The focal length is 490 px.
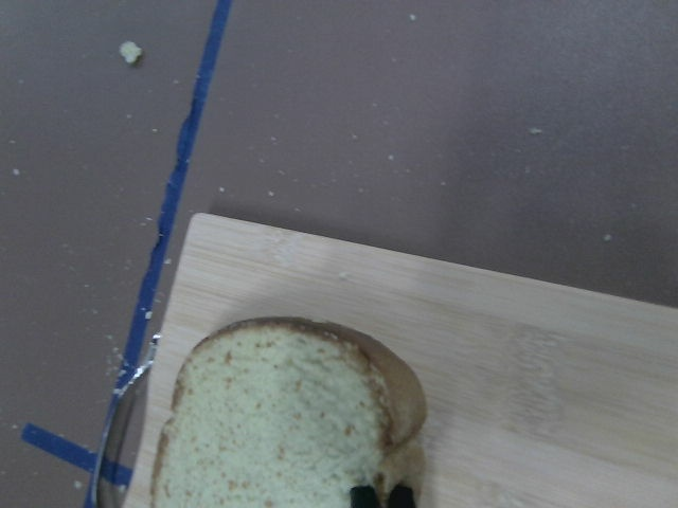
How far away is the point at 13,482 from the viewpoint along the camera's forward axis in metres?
0.265

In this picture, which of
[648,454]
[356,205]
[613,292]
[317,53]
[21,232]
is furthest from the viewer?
[21,232]

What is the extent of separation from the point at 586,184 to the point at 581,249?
0.086 feet

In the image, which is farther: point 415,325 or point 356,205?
point 356,205

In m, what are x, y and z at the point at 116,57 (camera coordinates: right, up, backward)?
(-0.133, 0.116, -0.290)

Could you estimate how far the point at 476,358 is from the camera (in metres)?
0.183

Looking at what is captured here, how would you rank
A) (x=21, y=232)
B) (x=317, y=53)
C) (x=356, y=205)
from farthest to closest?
(x=21, y=232) → (x=317, y=53) → (x=356, y=205)

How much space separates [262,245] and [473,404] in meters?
0.111

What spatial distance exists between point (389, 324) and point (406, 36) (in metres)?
0.136

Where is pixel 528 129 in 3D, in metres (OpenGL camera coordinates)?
(0.079, 0.052, -0.206)

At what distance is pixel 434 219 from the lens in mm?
213

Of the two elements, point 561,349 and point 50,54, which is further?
point 50,54

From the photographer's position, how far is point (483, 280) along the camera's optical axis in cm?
18.7

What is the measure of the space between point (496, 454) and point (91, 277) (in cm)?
22.3

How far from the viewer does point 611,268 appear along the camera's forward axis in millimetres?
187

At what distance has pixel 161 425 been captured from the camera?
0.729ft

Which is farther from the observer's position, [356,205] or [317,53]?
[317,53]

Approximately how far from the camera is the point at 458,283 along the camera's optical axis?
7.49 inches

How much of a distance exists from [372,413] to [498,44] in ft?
0.548

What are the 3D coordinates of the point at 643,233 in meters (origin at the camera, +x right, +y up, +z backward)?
(0.115, 0.007, -0.185)

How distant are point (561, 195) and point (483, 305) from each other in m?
0.057

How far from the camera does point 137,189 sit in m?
0.269

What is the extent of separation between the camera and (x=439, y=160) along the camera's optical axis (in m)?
0.216
